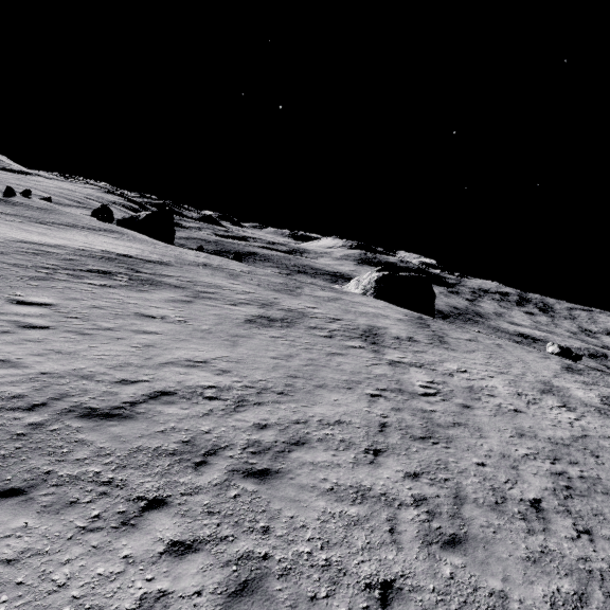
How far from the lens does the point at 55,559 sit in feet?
15.5

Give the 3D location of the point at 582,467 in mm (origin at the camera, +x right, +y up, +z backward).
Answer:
(9570, -5600, -11767)

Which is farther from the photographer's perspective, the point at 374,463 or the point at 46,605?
the point at 374,463

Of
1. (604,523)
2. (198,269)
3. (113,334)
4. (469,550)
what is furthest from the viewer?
(198,269)

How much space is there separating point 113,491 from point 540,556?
8.50 m

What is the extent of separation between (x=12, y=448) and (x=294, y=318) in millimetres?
18611

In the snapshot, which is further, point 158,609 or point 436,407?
point 436,407

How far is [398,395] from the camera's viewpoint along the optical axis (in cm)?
1432

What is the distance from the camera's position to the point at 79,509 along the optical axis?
5.54 m

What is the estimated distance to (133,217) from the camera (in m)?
66.7

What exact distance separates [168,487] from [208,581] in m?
1.99

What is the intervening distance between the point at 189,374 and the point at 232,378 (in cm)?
146

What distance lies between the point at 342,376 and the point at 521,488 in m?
7.25

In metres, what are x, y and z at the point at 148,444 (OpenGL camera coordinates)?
(-3.43, -3.06, -7.50)

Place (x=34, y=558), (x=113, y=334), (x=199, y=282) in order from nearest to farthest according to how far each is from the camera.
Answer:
(x=34, y=558) → (x=113, y=334) → (x=199, y=282)

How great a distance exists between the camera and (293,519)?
644cm

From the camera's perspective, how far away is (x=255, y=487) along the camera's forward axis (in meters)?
7.01

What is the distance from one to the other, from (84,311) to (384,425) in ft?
44.1

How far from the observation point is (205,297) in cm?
2384

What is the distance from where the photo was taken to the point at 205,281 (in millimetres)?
29703

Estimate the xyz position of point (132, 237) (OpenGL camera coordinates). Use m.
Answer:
(-24.02, 9.36, -47.15)

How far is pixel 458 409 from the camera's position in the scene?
47.3 ft

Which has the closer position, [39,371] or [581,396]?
[39,371]
